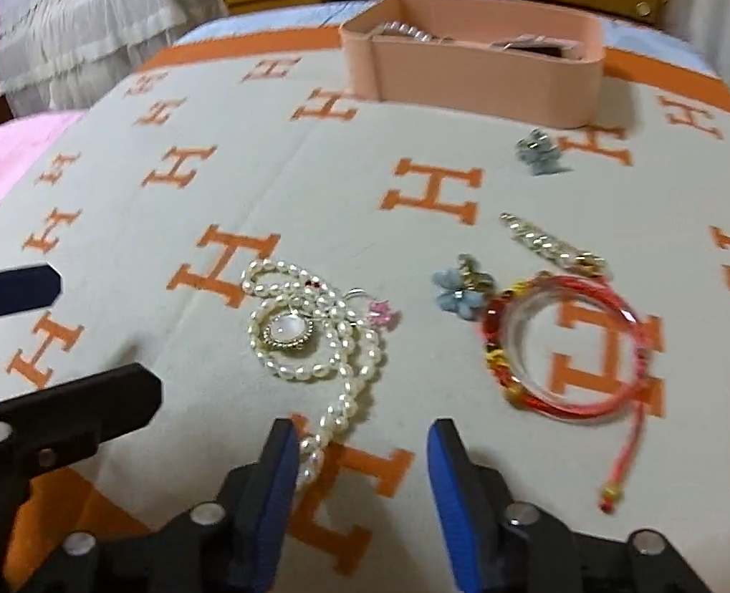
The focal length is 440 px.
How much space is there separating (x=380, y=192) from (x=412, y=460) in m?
0.133

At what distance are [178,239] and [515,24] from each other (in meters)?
0.303

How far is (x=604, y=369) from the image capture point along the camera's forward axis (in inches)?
5.55

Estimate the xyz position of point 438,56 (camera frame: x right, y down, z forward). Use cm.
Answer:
(4.4, -14.3, 23.2)

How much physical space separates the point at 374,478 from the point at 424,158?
0.167 m

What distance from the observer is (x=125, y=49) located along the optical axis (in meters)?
1.166

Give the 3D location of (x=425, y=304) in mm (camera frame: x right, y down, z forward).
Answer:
(24, 3, 170)

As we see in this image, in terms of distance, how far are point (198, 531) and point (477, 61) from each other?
0.256 metres

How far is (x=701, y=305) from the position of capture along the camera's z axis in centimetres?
14.8

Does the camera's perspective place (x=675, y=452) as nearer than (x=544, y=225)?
Yes

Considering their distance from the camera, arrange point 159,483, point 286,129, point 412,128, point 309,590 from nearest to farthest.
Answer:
point 309,590 → point 159,483 → point 412,128 → point 286,129

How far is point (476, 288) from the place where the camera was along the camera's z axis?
0.160 metres

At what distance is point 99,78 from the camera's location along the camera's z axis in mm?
1269

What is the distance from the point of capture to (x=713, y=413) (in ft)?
0.396

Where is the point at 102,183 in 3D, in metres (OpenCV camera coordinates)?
(-0.195, -0.086, 0.278)

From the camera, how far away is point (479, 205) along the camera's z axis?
0.656ft

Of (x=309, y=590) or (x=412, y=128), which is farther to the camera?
(x=412, y=128)

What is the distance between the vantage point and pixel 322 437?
0.459 feet

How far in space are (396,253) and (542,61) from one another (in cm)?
14.2

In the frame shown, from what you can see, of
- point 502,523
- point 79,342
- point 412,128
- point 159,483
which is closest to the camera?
point 502,523

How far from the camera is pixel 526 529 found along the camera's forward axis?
7.0 cm

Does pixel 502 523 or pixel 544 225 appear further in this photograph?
pixel 544 225

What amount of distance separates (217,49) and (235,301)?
388mm
